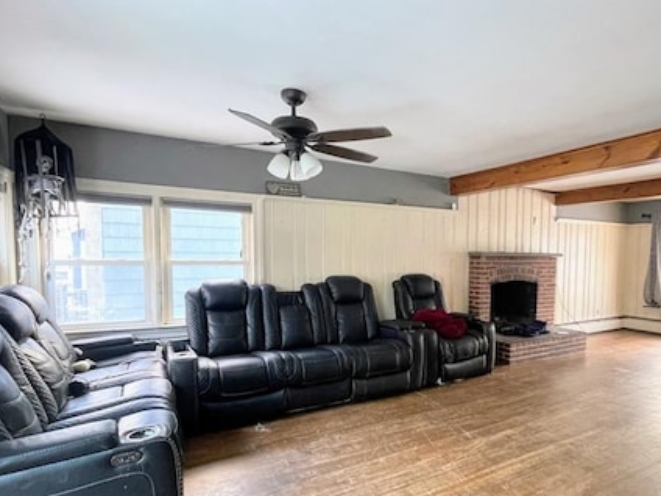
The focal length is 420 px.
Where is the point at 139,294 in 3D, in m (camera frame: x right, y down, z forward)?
(-1.77, 0.47, 4.30)

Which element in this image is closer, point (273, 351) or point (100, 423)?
point (100, 423)

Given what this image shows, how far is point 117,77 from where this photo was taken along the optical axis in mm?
2931

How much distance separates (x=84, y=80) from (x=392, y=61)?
1978 millimetres

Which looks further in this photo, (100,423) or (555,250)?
(555,250)

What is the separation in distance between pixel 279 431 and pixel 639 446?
2.64m

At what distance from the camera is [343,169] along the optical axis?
5058mm

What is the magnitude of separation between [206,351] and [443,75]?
295 centimetres

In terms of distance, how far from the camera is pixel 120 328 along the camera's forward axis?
4193 millimetres

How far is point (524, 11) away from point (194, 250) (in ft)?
11.9

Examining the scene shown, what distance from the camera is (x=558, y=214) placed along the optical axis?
6.54 meters

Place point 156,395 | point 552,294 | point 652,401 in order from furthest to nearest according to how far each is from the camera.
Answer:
1. point 552,294
2. point 652,401
3. point 156,395

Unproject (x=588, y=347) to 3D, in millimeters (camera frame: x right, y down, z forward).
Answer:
(3927, 1504, 5741)

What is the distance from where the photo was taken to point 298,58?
7.98 ft

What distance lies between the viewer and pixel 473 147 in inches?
161

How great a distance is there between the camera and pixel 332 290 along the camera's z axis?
456 centimetres

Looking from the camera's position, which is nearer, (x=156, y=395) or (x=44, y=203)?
(x=156, y=395)

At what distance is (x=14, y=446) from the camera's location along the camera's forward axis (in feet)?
5.71

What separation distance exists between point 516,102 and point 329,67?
52.0 inches

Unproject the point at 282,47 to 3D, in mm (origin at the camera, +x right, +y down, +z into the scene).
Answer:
(-217, -1020, 2323)

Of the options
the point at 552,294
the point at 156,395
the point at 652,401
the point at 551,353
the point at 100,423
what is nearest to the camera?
the point at 100,423

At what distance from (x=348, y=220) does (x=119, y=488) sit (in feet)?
12.0

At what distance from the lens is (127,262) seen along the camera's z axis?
425 cm
